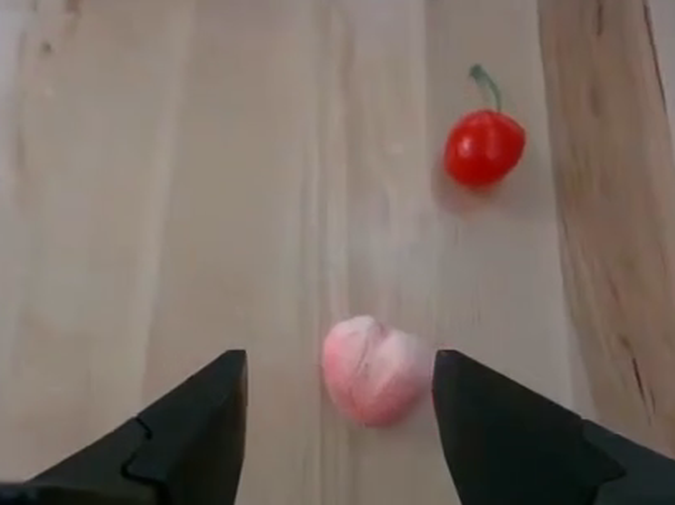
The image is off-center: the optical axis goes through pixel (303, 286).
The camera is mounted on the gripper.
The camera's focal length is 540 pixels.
Using camera axes x right, y down, z forward, what displacement in cm would take the gripper's fingertips to the red cherry?
(4.8, -6.4, 6.1)
